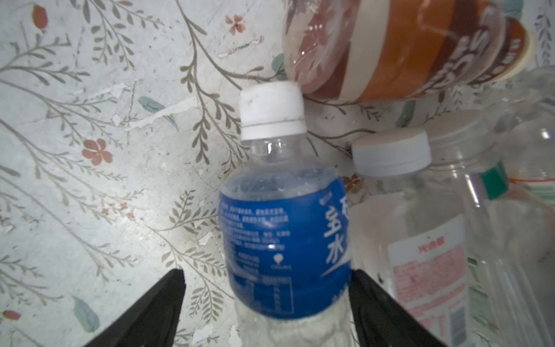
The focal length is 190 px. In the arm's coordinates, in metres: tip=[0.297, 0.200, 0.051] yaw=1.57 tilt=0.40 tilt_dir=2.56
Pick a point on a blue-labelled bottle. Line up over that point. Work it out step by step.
Blue-labelled bottle: pixel (284, 212)
Going straight down, the gripper lands at: (265, 279)
Offset right in the image ≈ 0.004 m
Offset up in the image ≈ 0.037 m
Image right, in the arm's axes = (cos(yaw), sin(yaw)) = (cos(1.57), sin(1.57)) = (0.001, 1.000)
Image up, in the arm's axes = (-sin(yaw), cos(yaw)) = (-1.000, 0.001)
Move = offset right * image right + offset up * image up = 0.004 * (0.001, 1.000) + 0.037 * (-1.000, 0.001) = (-0.037, 0.004) m
Goal = tip + move = (0.297, 0.200) + (-0.037, 0.004) = (0.260, 0.204) m
Length of the move = sqrt((-0.037)^2 + 0.004^2) = 0.037 m
Lined up to begin with (within 0.02 m)? 0.037 >= 0.02, so no
